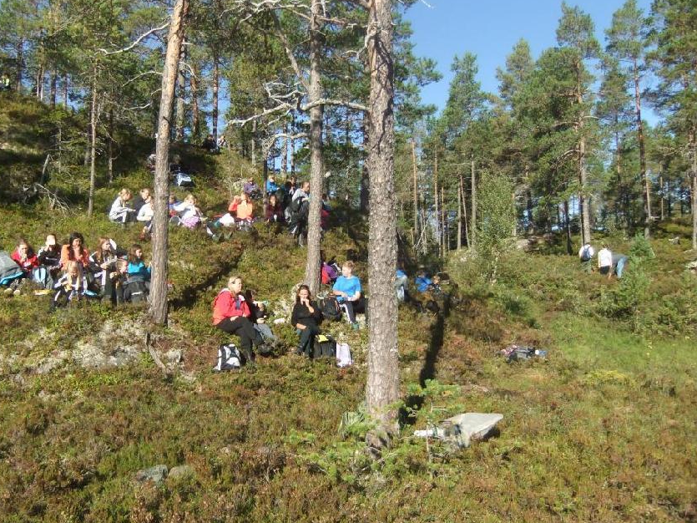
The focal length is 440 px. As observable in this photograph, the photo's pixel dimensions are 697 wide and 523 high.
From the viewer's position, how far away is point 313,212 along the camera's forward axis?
11.8 m

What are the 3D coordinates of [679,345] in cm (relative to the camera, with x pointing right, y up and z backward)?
(969, -246, -1347)

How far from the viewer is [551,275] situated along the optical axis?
65.2 feet

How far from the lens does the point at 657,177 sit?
157ft

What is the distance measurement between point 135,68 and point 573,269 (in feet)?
67.4

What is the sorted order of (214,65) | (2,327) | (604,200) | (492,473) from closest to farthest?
(492,473) → (2,327) → (214,65) → (604,200)

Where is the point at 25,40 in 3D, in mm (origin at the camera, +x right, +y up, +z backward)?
(-19856, 13568, -26422)

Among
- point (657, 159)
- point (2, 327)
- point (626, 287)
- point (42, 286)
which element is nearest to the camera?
point (2, 327)

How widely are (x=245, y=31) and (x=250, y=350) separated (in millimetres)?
8786

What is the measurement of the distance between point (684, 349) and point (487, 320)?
17.7 ft

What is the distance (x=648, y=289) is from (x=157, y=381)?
15532 millimetres

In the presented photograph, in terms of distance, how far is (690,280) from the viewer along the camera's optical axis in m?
15.1

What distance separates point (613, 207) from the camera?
164 ft

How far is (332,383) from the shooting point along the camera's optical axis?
8.92 meters

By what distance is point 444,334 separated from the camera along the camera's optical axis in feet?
41.1

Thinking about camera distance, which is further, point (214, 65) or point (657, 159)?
point (657, 159)

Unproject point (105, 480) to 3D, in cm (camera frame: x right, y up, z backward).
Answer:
(-292, -263, -524)

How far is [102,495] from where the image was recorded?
4855 millimetres

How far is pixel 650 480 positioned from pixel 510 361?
585 cm

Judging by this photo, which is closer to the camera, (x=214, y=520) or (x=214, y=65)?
(x=214, y=520)

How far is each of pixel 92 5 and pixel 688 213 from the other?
5729 cm

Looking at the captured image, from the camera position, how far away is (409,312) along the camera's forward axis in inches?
513

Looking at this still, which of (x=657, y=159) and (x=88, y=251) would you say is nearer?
(x=88, y=251)
